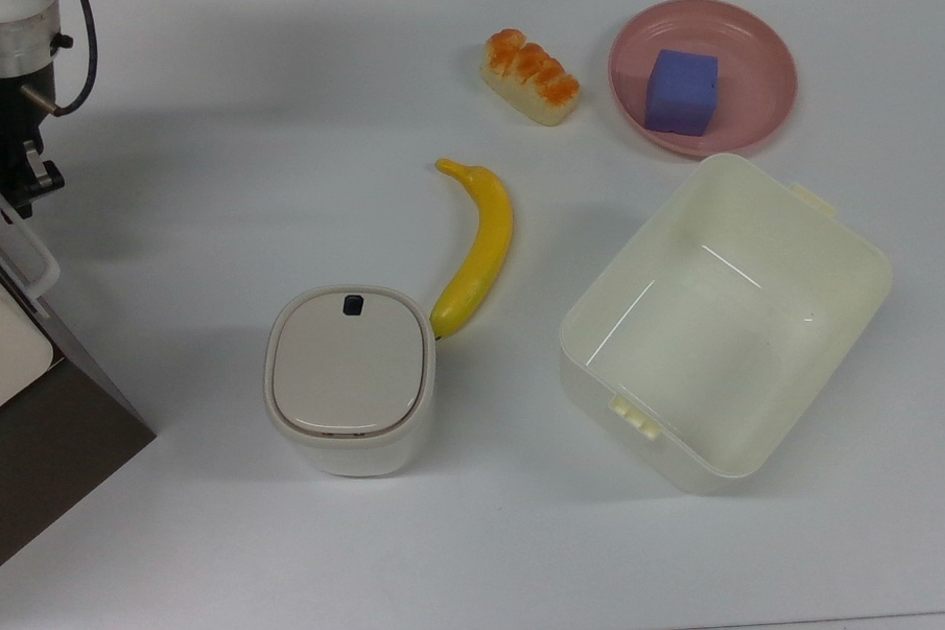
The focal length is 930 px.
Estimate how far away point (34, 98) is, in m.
0.679
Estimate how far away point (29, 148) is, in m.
0.706
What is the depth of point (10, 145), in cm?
70.0
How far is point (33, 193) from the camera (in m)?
0.709
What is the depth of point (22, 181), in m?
0.713
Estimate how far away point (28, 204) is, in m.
0.778
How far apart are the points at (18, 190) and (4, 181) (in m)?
0.025
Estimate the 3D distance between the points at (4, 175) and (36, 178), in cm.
4.6
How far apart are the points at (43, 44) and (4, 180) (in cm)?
14.9
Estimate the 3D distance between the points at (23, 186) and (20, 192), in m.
0.014
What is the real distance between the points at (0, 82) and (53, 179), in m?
0.087
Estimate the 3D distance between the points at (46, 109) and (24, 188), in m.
0.065
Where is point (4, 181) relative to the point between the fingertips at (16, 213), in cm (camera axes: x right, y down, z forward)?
1.9, -2.3, -5.5
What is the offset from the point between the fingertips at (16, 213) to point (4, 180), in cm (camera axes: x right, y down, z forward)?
1.9, -2.4, -5.5
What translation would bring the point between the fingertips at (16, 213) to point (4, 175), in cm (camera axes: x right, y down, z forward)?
2.2, -2.8, -6.1
